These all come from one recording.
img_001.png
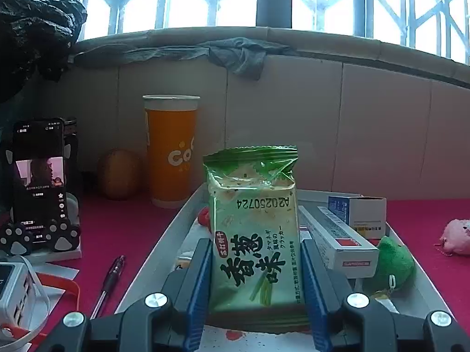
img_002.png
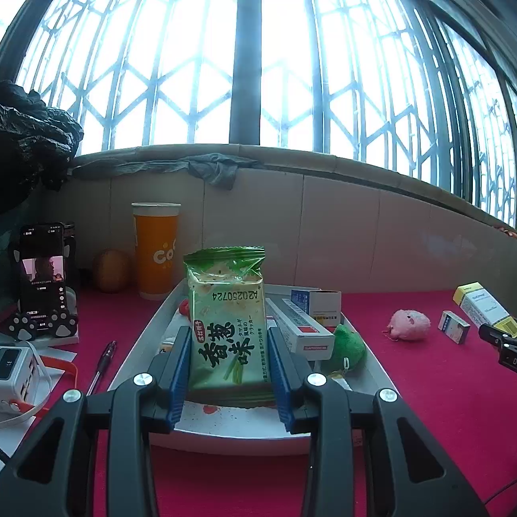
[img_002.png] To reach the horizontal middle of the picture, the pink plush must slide left.
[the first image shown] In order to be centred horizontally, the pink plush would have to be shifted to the left.
